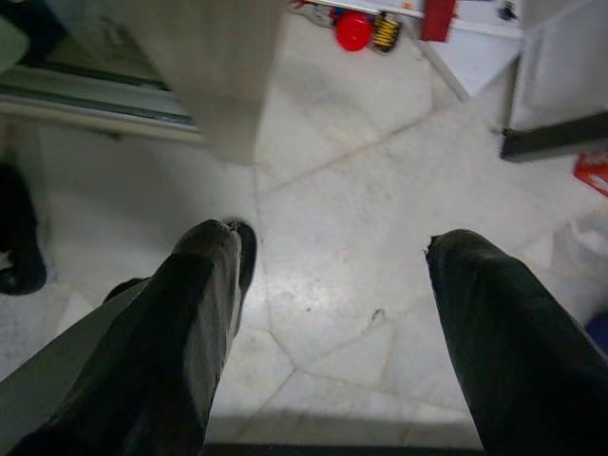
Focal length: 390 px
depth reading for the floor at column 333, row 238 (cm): 63
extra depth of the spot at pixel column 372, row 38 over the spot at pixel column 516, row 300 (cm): 53
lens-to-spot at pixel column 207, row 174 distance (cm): 60
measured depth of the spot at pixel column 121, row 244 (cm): 59
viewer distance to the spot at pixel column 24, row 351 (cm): 58
